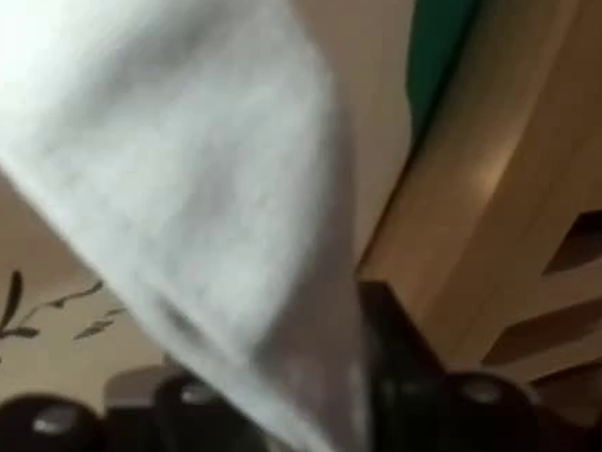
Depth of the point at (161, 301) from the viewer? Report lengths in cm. Approx. 12.5 cm.
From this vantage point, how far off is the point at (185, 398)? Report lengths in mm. Approx. 125 mm.
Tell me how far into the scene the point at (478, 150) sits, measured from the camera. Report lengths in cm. Approx. 27.1 cm.
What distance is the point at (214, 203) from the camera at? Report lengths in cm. Approx. 12.3 cm.
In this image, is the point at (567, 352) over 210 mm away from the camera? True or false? True.
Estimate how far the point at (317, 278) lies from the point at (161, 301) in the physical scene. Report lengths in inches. Approx. 0.8 in.
